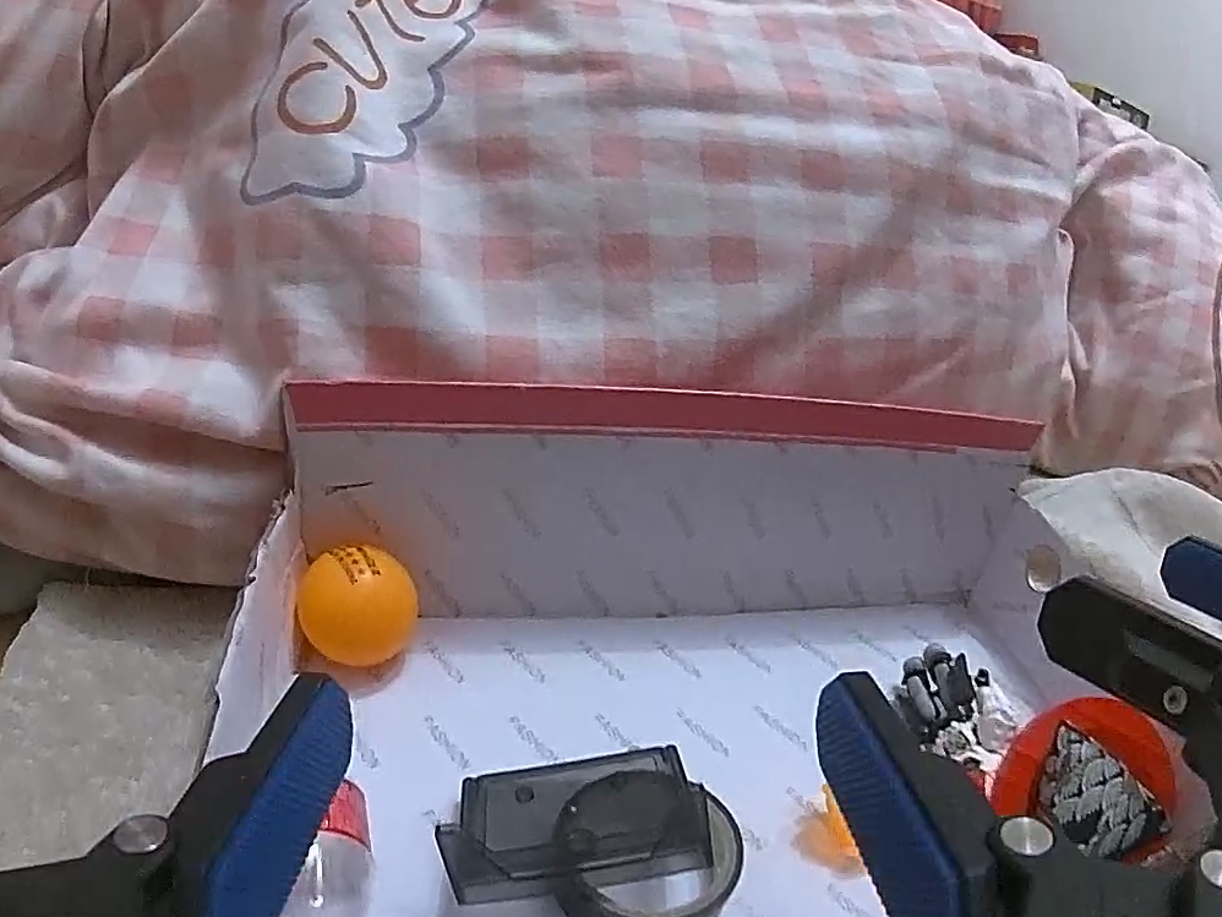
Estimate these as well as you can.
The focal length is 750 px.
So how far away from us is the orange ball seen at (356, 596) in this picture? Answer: Estimated at 220mm.
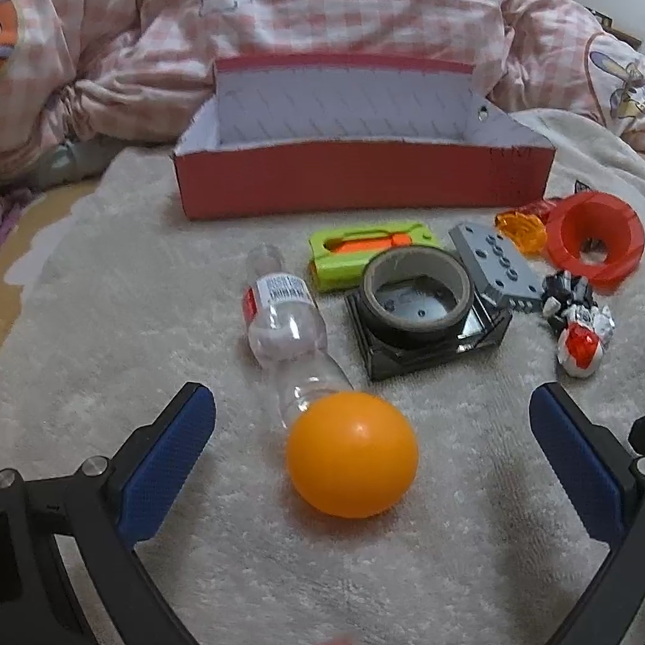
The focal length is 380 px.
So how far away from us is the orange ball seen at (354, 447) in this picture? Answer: Estimated at 91mm.
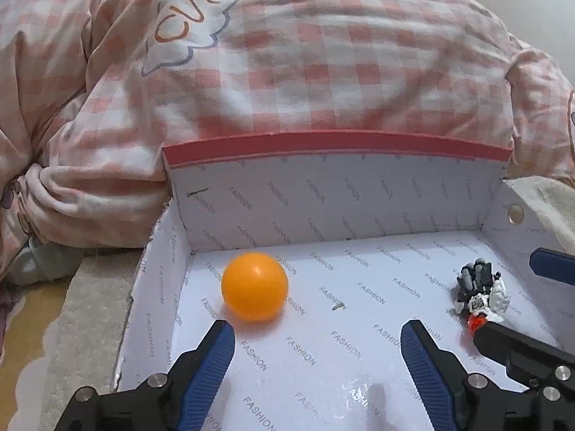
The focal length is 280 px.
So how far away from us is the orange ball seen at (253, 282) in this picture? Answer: Estimated at 146mm.
